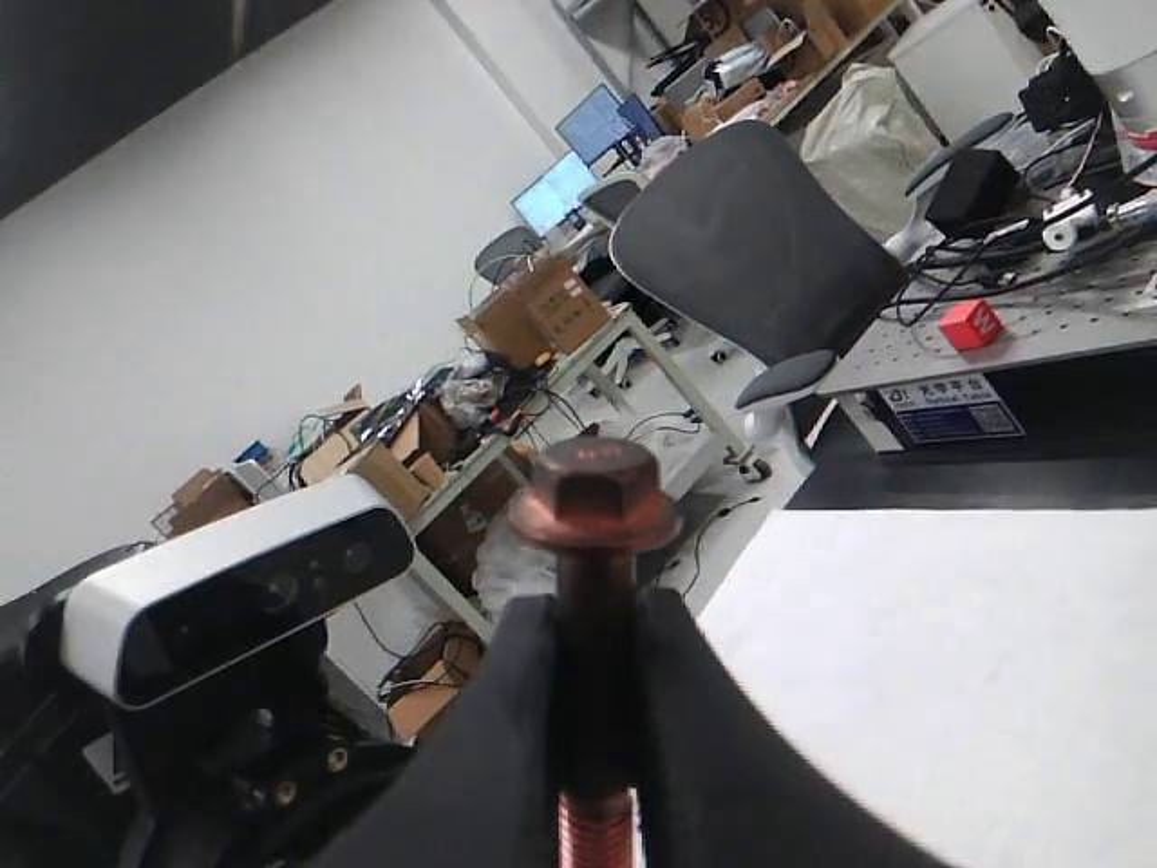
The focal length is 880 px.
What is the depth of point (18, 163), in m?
2.166
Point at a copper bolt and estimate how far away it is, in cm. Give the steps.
Position in the image: (597, 507)
Opposite edges: (583, 437), (632, 777)
Size in pixels = √((632 - 583)² + (777 - 437)²) = 344 px
Real size ≈ 4.0 cm
Depth = focal length × real size / size in pixels = 880 × 4.0 / 344 = 10.2 cm
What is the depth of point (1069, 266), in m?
0.677
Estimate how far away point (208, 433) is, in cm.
229.5
